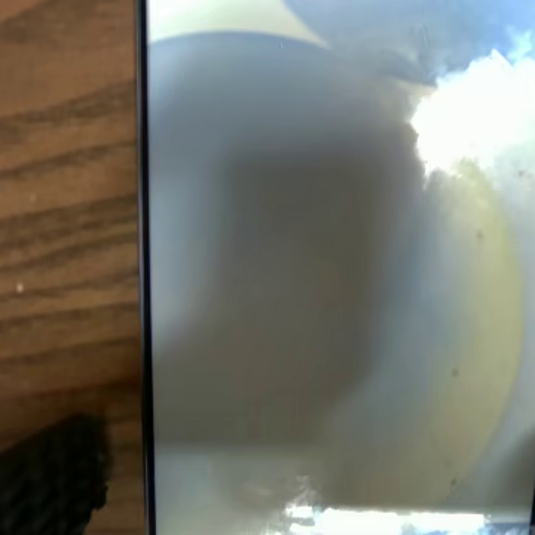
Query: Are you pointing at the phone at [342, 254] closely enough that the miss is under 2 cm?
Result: no
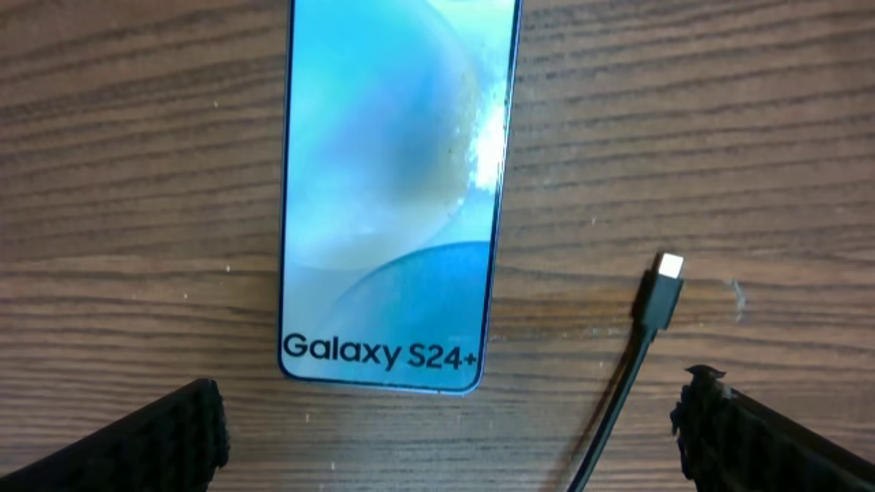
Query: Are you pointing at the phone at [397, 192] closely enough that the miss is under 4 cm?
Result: yes
